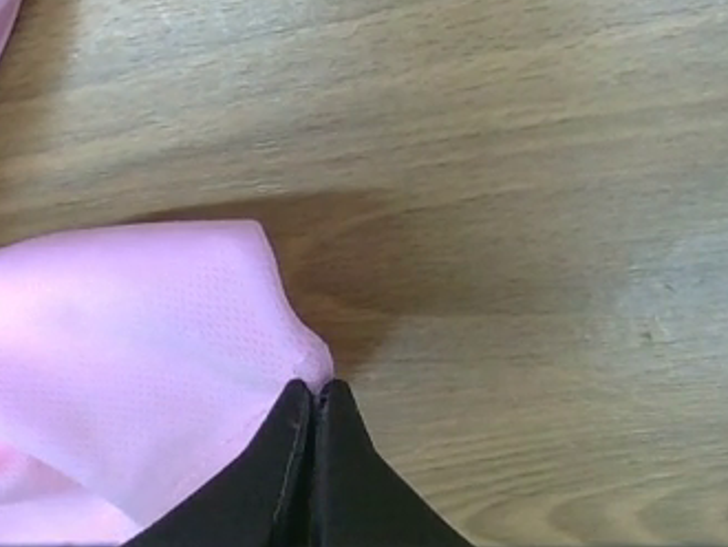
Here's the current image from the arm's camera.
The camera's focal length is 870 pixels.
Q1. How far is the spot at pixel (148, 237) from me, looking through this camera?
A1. 17.9 cm.

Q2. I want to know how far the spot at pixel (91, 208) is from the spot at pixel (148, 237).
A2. 3.7 cm.

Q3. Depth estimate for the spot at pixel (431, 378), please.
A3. 20.7 cm.

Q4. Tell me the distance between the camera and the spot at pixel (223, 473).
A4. 10.4 cm.

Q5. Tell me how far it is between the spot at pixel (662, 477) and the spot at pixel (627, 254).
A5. 5.5 cm.

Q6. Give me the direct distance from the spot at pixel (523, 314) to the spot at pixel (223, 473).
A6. 11.0 cm.

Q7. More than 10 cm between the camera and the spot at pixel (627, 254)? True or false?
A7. True.

